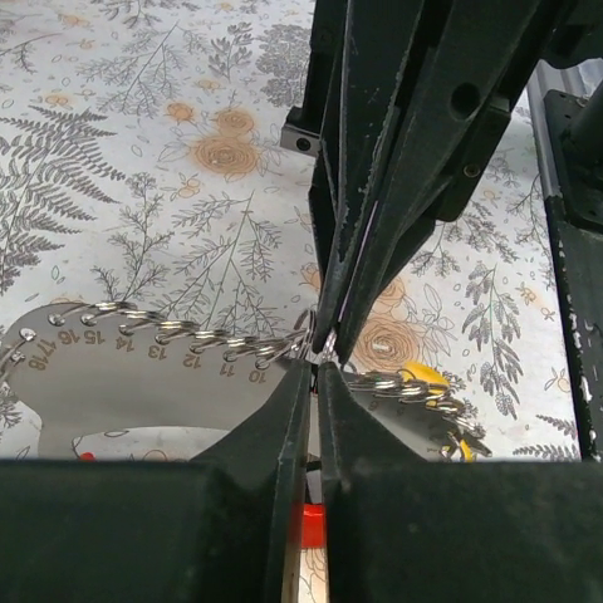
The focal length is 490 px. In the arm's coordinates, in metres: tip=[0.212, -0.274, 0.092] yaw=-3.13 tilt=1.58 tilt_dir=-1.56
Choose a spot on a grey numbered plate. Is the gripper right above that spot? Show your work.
Grey numbered plate: pixel (91, 380)
Going straight down, the gripper lands at: (312, 368)
Error right in the image ≈ -0.074 m
Error up in the image ≈ 0.012 m, after correcting for the viewing angle (in raw pixels, the point is below the landing spot)
Image right, in the arm's axes = (cos(yaw), sin(yaw)) = (cos(-3.13), sin(-3.13)) = (-1.000, -0.012)
Image up, in the arm's axes = (-sin(yaw), cos(yaw)) = (0.012, -1.000)
Move = error right × image right + error up × image up = -0.074 × (-1.000, -0.012) + 0.012 × (0.012, -1.000) = (0.074, -0.011) m
Target = tip + move = (0.212, -0.274) + (0.074, -0.011) = (0.286, -0.285) m
Length of the move = √(0.074² + (-0.011)²) = 0.075 m
Lined up (within 0.02 m)? 0.075 ≥ 0.02, so no
